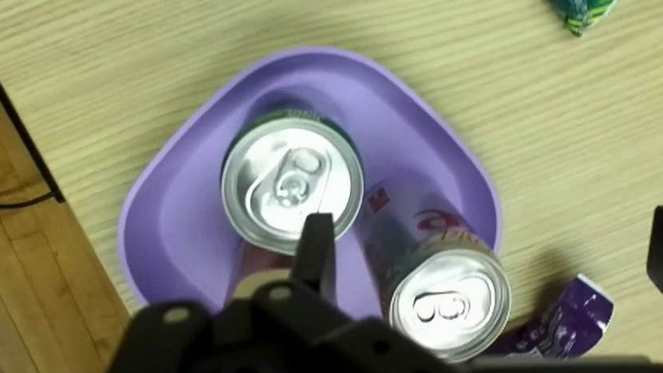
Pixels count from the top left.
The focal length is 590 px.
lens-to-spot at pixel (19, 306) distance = 115.7 cm
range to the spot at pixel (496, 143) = 34.2 cm
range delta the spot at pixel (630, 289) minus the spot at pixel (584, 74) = 5.1 cm
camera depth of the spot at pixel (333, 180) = 22.9 cm
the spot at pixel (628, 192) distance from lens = 36.0 cm
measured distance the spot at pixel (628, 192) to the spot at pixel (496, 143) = 9.7 cm
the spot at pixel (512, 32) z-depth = 32.1 cm
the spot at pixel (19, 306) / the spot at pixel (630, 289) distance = 110.8 cm
